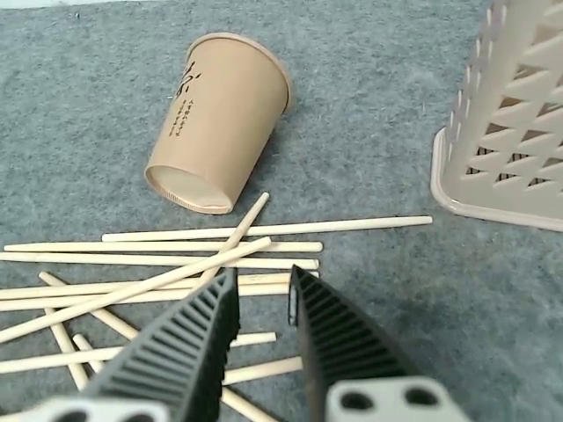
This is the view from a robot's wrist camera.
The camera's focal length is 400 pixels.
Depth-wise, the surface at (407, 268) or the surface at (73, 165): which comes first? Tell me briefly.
The surface at (407, 268), I think.
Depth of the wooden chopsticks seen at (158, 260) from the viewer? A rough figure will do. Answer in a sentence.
The wooden chopsticks seen at (158, 260) sit about 22 centimetres away.
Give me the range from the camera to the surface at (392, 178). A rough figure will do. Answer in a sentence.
It's 24 centimetres away.
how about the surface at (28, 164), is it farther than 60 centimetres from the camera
No.
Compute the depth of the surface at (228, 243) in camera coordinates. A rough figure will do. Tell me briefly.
Maybe 22 centimetres.
